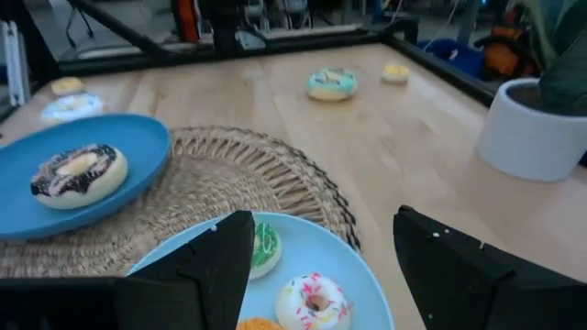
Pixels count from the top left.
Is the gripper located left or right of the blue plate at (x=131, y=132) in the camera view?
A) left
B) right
B
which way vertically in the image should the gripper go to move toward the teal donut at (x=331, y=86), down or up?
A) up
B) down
A
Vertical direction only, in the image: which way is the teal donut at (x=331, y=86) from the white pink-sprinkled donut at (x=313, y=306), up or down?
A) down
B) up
B
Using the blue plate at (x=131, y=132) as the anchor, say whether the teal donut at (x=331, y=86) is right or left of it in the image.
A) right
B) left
A
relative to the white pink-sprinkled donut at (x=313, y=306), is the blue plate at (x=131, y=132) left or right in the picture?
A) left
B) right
A
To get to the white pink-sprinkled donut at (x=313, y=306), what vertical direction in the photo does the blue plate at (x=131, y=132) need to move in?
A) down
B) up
A
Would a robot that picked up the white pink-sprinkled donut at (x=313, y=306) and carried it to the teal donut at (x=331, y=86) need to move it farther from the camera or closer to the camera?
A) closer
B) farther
B
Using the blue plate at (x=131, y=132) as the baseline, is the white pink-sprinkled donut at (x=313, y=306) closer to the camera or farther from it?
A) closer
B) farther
A
